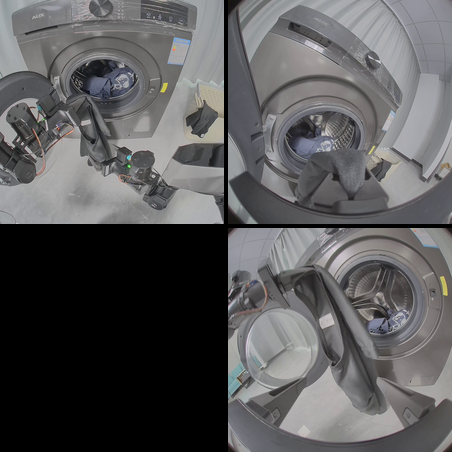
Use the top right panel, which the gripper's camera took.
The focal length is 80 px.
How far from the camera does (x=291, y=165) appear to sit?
8.63 inches

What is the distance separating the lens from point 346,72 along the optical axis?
192mm

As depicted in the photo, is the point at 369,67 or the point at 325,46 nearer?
the point at 325,46

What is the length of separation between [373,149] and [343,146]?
17.6cm

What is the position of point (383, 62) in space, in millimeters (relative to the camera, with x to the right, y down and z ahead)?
(628, -750, 882)

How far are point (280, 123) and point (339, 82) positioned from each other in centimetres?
19.4

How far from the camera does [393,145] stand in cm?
188.2

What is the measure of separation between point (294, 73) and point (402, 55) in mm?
1973

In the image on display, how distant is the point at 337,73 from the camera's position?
18.5cm

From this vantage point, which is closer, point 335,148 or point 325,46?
point 325,46

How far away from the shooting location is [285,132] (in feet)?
0.606

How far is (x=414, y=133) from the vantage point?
4.921 feet

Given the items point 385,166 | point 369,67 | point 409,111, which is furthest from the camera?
point 409,111

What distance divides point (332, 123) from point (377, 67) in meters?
0.464

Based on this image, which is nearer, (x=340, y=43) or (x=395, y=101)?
(x=340, y=43)

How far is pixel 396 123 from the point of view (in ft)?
5.037

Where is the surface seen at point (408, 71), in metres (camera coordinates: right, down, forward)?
(1.616, -0.999, 1.228)

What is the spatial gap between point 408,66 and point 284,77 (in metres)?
2.240

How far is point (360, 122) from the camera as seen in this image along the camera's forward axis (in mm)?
271

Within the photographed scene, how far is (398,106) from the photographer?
329mm

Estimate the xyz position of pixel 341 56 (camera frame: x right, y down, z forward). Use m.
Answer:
(0.001, -0.146, 0.170)

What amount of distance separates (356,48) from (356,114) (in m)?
0.211

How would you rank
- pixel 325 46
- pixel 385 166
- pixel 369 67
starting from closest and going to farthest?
1. pixel 325 46
2. pixel 369 67
3. pixel 385 166
